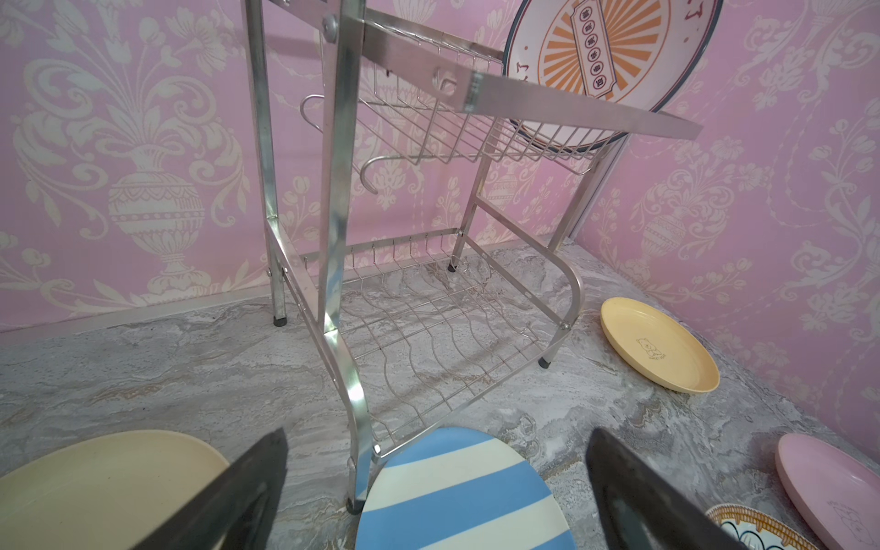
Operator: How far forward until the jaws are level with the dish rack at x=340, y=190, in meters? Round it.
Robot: Roughly 0.11 meters ahead of the tips.
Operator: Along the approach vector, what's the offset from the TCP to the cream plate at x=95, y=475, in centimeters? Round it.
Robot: That'd be 9 centimeters.
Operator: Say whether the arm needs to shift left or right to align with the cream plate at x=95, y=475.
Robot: Left!
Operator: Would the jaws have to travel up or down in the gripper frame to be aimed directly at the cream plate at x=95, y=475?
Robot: Move the gripper down.
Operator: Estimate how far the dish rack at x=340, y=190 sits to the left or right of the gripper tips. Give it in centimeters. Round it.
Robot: Roughly 5 centimeters left.
